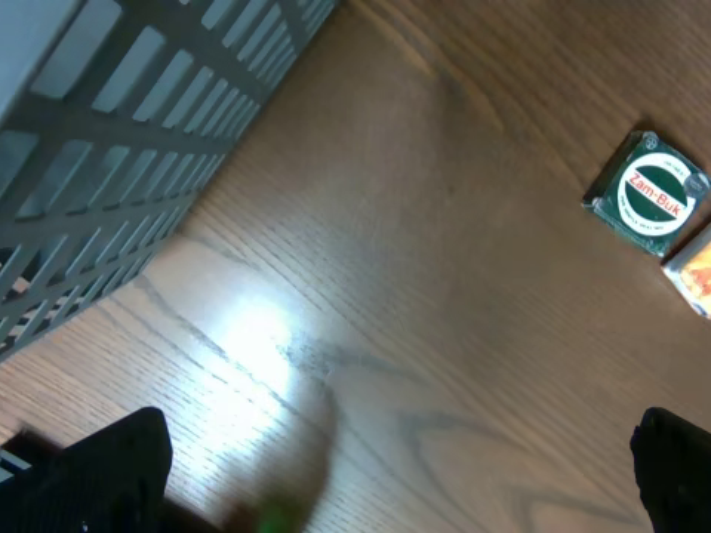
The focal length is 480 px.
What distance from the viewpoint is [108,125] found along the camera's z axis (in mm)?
144

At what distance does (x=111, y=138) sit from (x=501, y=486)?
35.9 centimetres

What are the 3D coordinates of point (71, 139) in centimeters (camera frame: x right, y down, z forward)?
(-7.4, -3.3, 13.2)

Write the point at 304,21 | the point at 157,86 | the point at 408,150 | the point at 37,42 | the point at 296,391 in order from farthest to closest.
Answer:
the point at 296,391, the point at 408,150, the point at 304,21, the point at 157,86, the point at 37,42

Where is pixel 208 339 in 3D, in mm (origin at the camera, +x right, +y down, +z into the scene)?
(-107, 54, 363)

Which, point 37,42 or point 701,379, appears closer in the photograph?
point 37,42

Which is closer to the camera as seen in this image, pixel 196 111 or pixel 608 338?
pixel 196 111

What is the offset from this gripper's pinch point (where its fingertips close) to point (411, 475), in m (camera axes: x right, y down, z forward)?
(0.036, 0.130, 0.277)

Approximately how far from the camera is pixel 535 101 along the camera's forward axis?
32.9cm

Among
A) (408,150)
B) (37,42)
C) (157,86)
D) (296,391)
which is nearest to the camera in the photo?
(37,42)

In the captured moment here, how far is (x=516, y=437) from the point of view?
36.4cm

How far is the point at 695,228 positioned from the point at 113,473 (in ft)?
1.270

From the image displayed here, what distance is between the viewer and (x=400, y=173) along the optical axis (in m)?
0.340

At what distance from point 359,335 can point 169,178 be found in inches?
7.08

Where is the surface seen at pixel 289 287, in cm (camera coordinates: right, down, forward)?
(-4.7, 1.6, 35.5)

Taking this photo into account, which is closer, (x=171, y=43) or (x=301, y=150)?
(x=171, y=43)

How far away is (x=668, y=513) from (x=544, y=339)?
29.1 cm

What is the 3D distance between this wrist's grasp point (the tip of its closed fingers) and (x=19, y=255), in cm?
12.6

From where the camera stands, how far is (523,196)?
0.338m

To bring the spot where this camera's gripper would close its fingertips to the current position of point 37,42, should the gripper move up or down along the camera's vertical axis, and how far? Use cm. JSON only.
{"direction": "up", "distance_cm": 6.7}

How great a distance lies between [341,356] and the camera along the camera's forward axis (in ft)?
1.184

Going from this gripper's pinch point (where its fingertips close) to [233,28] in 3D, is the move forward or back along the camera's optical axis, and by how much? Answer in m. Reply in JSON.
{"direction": "forward", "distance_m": 0.080}

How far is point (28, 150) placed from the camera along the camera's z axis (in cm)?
11.9

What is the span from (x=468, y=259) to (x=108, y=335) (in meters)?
0.269

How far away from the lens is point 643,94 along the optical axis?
32.4cm

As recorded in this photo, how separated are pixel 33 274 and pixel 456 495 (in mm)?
329

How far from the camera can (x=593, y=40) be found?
0.321 meters
